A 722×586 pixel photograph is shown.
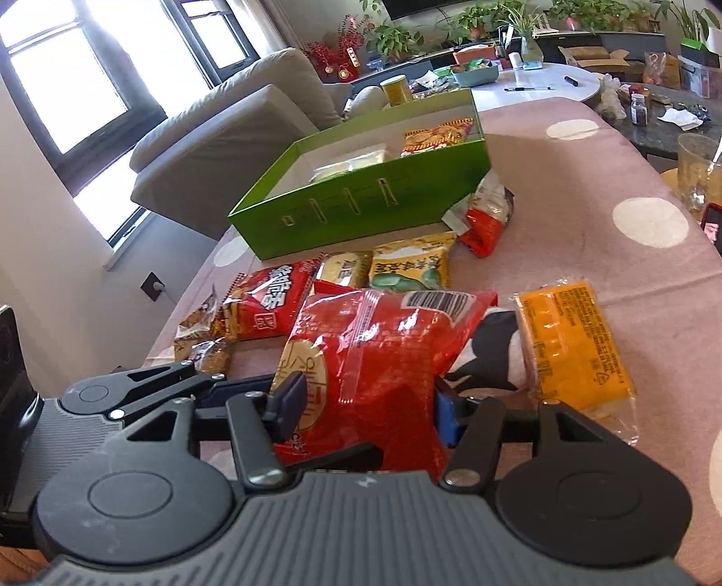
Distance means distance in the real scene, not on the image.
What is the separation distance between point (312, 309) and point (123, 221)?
1.353 m

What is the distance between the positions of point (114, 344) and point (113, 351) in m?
0.025

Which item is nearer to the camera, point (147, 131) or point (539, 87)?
point (539, 87)

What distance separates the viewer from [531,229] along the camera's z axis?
0.234 m

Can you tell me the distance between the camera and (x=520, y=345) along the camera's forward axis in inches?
6.87

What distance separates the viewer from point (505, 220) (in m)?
0.233

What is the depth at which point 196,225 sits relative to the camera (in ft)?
3.001

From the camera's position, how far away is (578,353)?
122 mm

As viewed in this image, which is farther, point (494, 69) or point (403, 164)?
point (494, 69)

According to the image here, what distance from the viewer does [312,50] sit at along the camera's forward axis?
1.996 m

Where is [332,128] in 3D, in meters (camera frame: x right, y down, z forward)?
(-0.044, -0.241, 0.429)

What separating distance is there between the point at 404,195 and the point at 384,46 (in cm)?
227.3

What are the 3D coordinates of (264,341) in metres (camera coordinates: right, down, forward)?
(-0.083, 0.035, 0.269)

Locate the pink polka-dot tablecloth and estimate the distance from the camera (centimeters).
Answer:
(586, 189), 23.6 centimeters

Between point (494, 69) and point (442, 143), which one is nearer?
point (442, 143)

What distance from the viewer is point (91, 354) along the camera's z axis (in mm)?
800

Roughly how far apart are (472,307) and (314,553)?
0.112 metres

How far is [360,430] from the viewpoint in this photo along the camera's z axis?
0.115 meters
